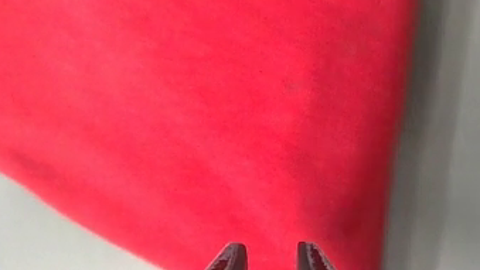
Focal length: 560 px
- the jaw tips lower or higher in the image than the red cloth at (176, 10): lower
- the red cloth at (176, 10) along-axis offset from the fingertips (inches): 3.0
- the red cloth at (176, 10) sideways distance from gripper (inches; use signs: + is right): -1.2
